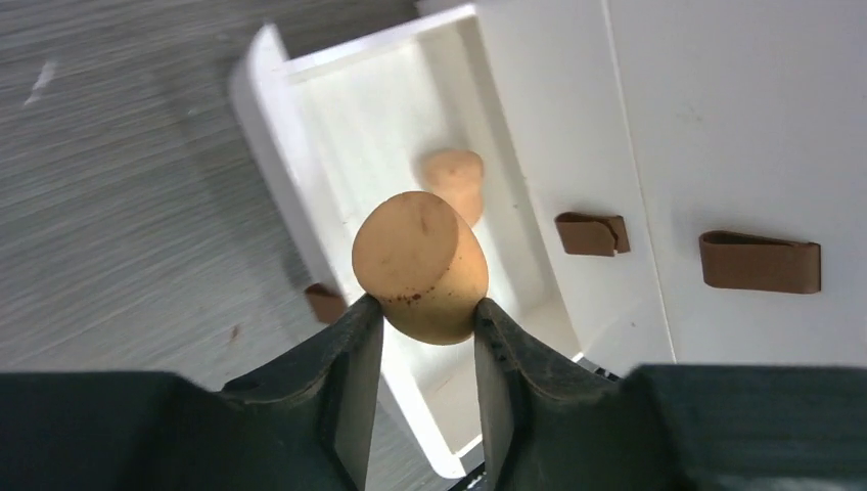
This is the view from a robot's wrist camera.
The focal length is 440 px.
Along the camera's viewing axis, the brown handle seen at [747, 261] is 164 millimetres out.
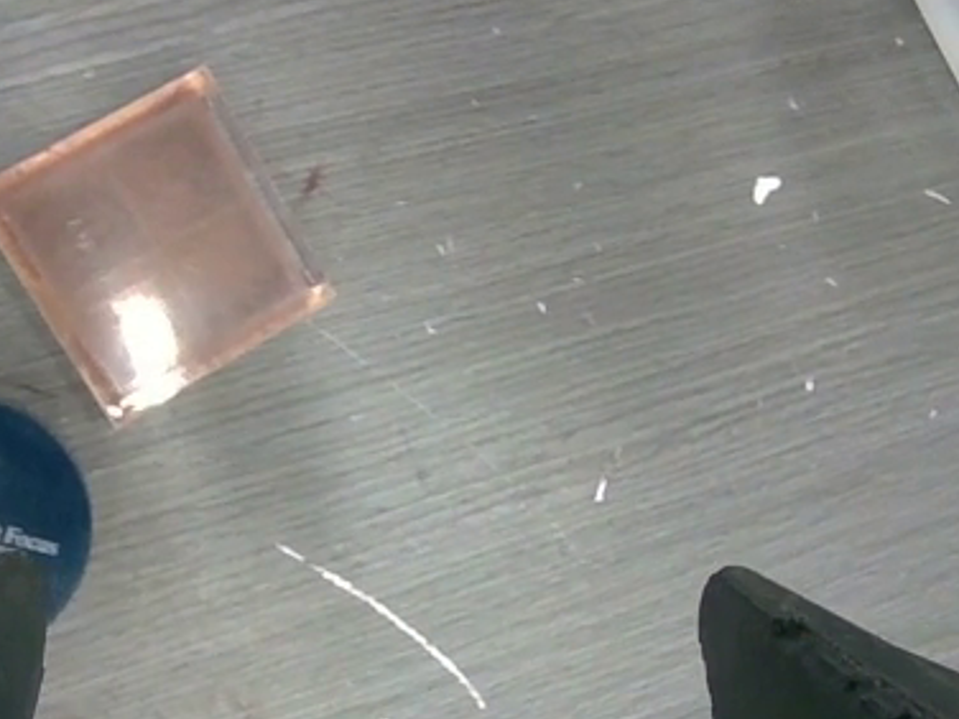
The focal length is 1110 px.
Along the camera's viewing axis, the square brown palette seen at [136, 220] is 275 millimetres out.
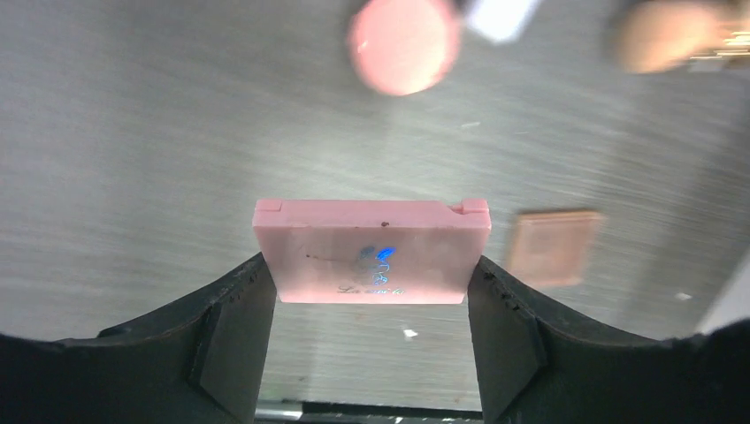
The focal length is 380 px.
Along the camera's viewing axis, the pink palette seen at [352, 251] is 126 millimetres out.
